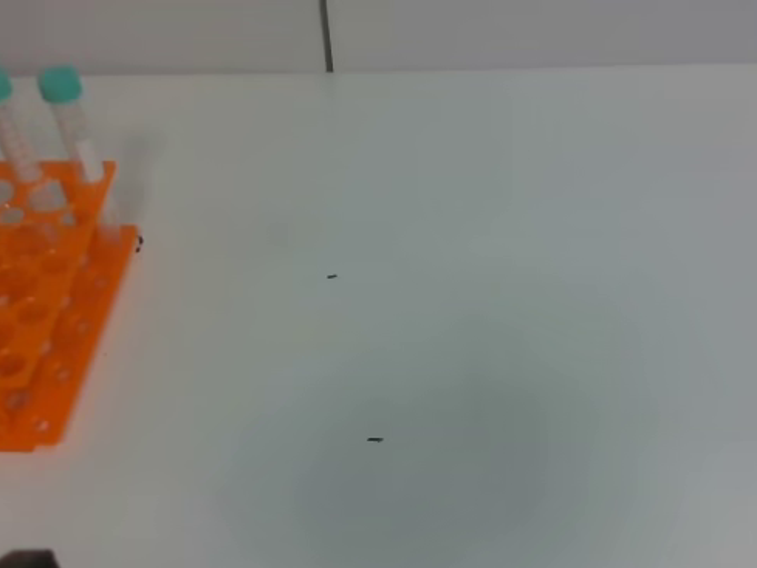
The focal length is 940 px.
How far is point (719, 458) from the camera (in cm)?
45.7
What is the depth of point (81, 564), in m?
0.429
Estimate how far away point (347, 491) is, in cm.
45.0
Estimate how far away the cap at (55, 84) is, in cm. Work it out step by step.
True size ≈ 2.0 cm
Opposite edges: (39, 84), (79, 84)
Apparent size = 79 - 39 = 40 px
Distance from the camera = focal length * true size / apparent size = 940 * 2.0 / 40 = 47.0 cm
